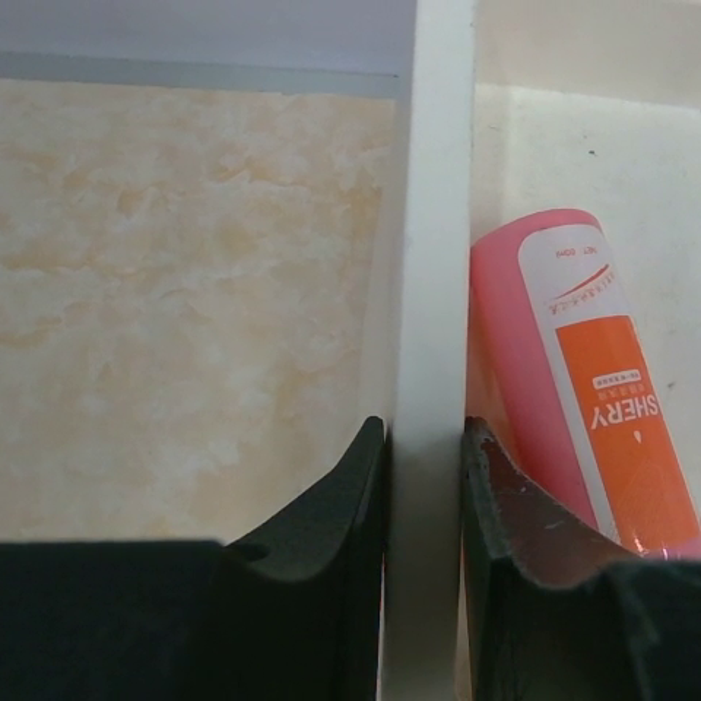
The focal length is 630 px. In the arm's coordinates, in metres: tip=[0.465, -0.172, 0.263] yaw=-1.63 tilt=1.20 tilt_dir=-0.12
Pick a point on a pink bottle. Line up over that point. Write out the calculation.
Pink bottle: pixel (589, 396)
Where the gripper would land: (428, 432)
Gap right in the picture ≈ 0.036 m
Gap up in the picture ≈ 0.007 m
Picture right, in the arm's axes = (cos(yaw), sin(yaw)) = (cos(-1.63), sin(-1.63)) = (-0.059, -0.998)
Picture up, in the arm's axes = (-sin(yaw), cos(yaw)) = (0.998, -0.059)
Move = gap right * picture right + gap up * picture up = 0.036 * (-0.059, -0.998) + 0.007 * (0.998, -0.059) = (0.005, -0.036) m
Goal = tip + move = (0.465, -0.172) + (0.005, -0.036) = (0.470, -0.208) m
Length of the move = sqrt(0.005^2 + (-0.036)^2) = 0.036 m
Already lined up (within 0.02 m)? 0.036 >= 0.02, so no
